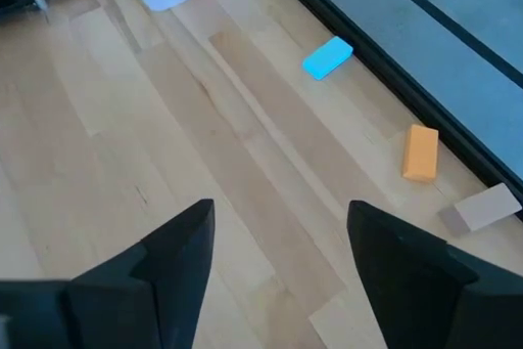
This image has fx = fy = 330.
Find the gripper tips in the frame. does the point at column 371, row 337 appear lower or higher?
Lower.
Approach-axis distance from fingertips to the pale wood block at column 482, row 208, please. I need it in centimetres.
Approximately 18.8 centimeters.
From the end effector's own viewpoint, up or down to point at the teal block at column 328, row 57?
Up.
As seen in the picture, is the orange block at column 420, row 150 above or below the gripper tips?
Above.
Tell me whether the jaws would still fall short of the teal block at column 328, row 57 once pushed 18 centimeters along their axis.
Yes.
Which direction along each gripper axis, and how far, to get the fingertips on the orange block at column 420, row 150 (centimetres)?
17.6 centimeters to the right; 5.5 centimeters down; 24.9 centimeters forward.
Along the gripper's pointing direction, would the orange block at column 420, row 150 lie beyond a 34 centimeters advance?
No.
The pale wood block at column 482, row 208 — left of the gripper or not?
No.
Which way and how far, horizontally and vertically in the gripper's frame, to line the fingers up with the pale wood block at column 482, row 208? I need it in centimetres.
21.5 centimeters to the right; 9.3 centimeters down.
